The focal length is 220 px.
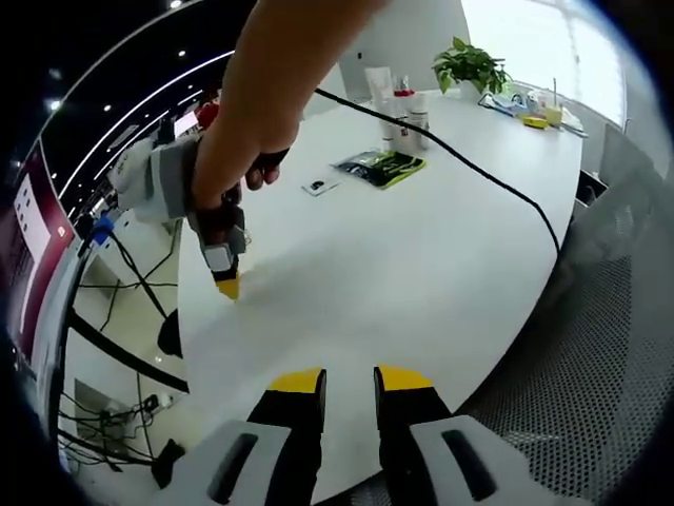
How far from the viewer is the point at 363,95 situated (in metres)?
2.666

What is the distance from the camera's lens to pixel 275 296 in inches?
9.30

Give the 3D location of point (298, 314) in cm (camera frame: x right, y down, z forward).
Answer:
(-4.8, 4.8, 21.4)

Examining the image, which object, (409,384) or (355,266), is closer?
(409,384)

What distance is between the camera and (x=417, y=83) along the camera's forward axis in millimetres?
1990

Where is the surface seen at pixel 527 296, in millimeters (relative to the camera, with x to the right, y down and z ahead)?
(173, 29, 161)

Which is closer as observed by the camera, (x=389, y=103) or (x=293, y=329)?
(x=293, y=329)

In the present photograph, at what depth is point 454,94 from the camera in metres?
0.967

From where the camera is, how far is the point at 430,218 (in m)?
0.260

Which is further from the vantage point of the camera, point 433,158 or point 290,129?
point 433,158

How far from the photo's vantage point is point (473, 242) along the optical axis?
8.64 inches

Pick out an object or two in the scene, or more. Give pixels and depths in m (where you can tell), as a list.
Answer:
- green packet [382, 163]: 0.379 m
- small card [316, 187]: 0.380 m
- black cable [492, 178]
- potted plant [469, 58]
- white table [420, 264]: 0.219 m

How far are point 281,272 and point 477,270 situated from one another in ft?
0.717

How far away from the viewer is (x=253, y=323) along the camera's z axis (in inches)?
8.64

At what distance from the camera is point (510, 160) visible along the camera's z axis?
0.324 m

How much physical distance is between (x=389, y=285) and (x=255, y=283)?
0.161 m

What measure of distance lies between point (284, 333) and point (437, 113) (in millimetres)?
839

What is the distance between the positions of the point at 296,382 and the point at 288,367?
0.330 ft
